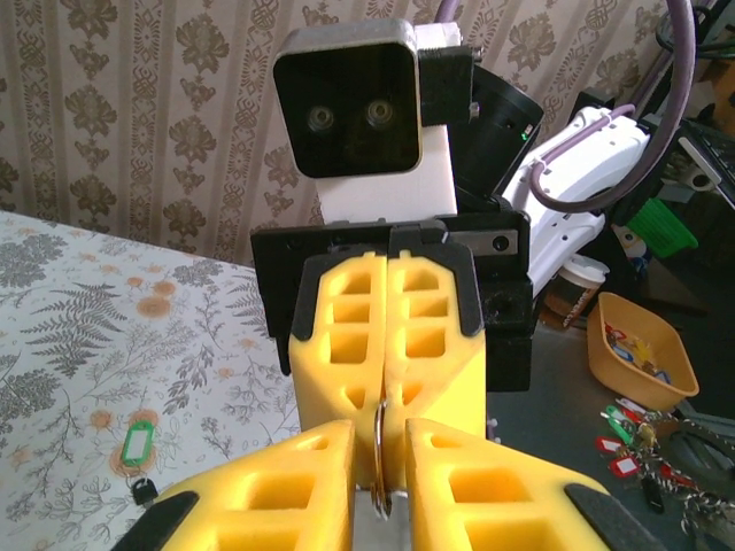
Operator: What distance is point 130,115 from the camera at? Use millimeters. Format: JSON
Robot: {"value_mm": 638}
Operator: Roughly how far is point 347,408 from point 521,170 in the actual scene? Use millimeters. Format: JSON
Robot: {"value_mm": 303}
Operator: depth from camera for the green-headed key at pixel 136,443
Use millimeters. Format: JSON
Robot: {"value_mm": 434}
